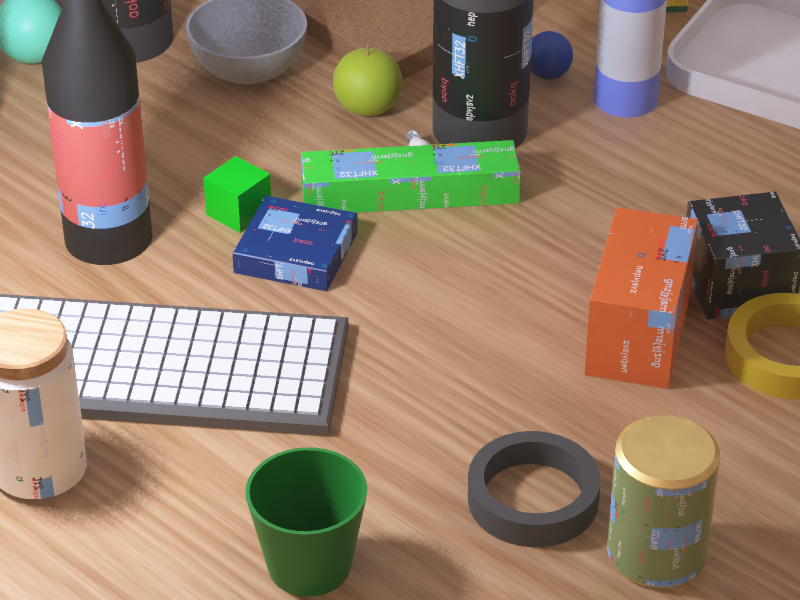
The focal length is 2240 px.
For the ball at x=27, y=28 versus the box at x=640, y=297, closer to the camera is the box.
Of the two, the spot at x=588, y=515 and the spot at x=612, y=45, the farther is the spot at x=612, y=45.
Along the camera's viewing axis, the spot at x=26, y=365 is 1.61 m out.
